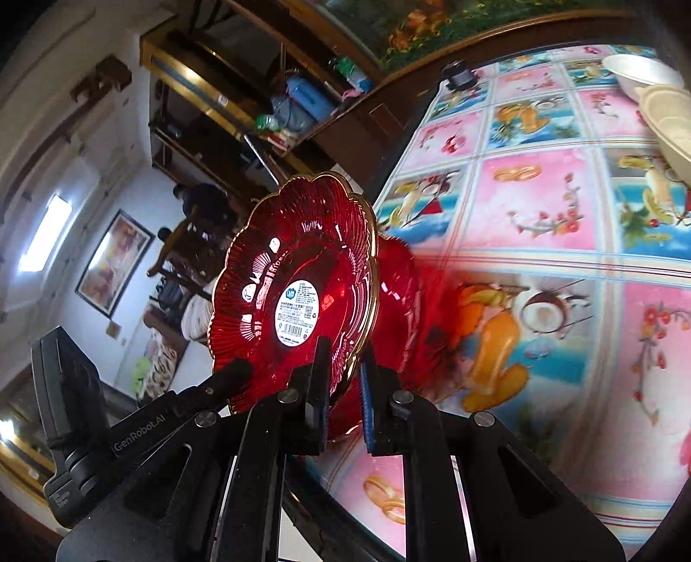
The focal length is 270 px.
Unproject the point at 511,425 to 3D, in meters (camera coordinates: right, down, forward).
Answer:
(0.095, 0.080, 0.113)

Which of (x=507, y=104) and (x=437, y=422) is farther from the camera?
(x=507, y=104)

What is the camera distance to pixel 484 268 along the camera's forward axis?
0.186 m

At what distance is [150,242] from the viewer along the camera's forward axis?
12.442 feet

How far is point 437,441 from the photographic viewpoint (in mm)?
57

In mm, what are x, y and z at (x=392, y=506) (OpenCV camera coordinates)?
(32, 141, 123)

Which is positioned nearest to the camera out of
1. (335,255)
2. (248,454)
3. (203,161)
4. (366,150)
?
(248,454)

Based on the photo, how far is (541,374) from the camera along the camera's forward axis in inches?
4.55

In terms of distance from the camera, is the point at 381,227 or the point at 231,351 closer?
the point at 231,351

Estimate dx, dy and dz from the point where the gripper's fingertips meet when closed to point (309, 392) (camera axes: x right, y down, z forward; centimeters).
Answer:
(-1.2, -0.1, -4.8)

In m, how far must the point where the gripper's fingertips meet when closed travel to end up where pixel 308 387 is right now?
0.047

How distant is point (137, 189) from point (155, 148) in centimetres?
87.3

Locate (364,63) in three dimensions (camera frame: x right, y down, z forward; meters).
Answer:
(0.113, -1.136, 1.031)

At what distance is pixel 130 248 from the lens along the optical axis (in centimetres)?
357.7

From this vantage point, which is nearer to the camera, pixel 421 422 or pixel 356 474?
pixel 421 422

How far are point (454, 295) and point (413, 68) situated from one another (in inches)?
51.12

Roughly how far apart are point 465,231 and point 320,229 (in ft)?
0.452

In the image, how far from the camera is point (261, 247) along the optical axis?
0.194 m

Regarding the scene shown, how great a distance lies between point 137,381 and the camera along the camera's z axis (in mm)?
3502

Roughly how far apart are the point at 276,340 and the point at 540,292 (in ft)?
0.601

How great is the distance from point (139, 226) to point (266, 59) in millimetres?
3809

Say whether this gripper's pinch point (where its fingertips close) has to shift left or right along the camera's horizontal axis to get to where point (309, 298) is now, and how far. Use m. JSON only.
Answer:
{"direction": "left", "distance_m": 0.021}

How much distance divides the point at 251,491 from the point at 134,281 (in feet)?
16.666

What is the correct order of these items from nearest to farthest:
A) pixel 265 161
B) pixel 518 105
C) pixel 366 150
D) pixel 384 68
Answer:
pixel 518 105 < pixel 384 68 < pixel 366 150 < pixel 265 161

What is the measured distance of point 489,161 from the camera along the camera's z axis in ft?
0.784

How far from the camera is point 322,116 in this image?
1.415 meters

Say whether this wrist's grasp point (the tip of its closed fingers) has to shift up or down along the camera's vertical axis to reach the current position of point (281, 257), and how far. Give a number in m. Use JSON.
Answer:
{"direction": "up", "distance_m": 0.055}
